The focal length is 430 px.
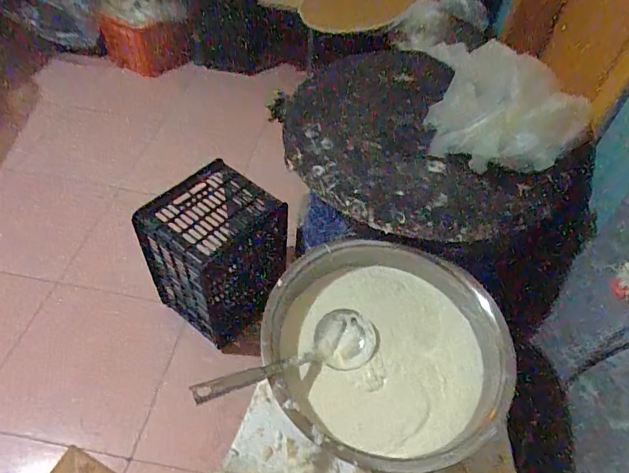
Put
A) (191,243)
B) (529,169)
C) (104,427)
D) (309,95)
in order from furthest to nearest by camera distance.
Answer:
(104,427) > (191,243) > (529,169) > (309,95)

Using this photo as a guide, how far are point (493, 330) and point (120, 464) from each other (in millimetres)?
1066

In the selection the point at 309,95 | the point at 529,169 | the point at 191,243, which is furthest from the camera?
the point at 191,243

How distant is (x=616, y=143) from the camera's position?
77.9 centimetres

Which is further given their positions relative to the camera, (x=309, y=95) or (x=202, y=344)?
(x=202, y=344)

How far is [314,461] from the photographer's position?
704mm

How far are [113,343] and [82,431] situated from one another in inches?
10.43

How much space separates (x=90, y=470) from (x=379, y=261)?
3.269 ft

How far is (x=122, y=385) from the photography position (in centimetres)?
134.8

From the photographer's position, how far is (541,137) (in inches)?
30.16

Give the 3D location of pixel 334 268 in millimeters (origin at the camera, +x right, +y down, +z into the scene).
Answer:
(39, 62, 834)

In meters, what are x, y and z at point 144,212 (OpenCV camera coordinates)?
(-0.434, -0.061, 1.109)

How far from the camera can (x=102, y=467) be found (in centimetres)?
119.1

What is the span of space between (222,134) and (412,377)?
2.192ft

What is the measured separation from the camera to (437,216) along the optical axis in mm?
806

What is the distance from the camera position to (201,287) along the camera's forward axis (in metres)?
1.277

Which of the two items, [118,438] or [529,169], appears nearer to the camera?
[529,169]

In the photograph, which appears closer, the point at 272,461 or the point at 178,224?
the point at 272,461

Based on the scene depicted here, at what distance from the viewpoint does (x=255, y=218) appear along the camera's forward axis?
1.229 metres

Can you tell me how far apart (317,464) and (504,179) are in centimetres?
58.4

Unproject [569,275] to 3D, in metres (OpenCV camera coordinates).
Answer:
(0.473, 0.072, 0.804)

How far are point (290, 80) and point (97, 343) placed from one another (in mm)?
1167

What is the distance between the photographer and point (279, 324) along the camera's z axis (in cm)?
76.6
